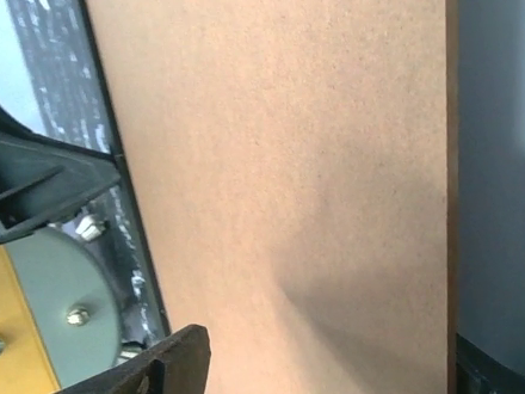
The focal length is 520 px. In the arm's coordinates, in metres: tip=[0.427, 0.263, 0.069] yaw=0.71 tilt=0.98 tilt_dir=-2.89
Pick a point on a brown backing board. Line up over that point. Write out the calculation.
Brown backing board: pixel (282, 84)
Spot straight below the gripper: (341, 324)
Gap right in the image ≈ -0.028 m
Gap up in the image ≈ 0.065 m
Image right, in the arm's axes = (cos(yaw), sin(yaw)) = (cos(0.71), sin(0.71)) = (0.758, 0.652)
Image up, in the arm's axes = (-sin(yaw), cos(yaw)) = (-0.652, 0.758)
Move = gap right * image right + gap up * image up = -0.028 * (0.758, 0.652) + 0.065 * (-0.652, 0.758) = (-0.064, 0.031) m
Goal = tip + move = (0.427, 0.263) + (-0.064, 0.031) = (0.363, 0.294) m
Length of the move = sqrt((-0.064)^2 + 0.031^2) = 0.071 m
Already lined up (within 0.02 m)? 0.071 >= 0.02, so no
